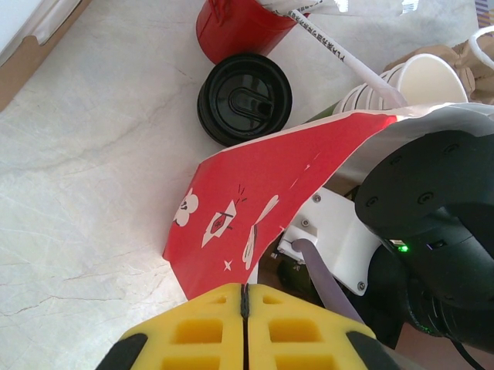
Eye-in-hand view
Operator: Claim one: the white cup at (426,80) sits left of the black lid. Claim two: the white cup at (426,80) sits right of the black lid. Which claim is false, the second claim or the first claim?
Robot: The first claim
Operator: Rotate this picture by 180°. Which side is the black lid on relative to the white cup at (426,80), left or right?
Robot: Right
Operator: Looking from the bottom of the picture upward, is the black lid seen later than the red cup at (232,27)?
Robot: No
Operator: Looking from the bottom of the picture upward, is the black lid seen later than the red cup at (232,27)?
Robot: No
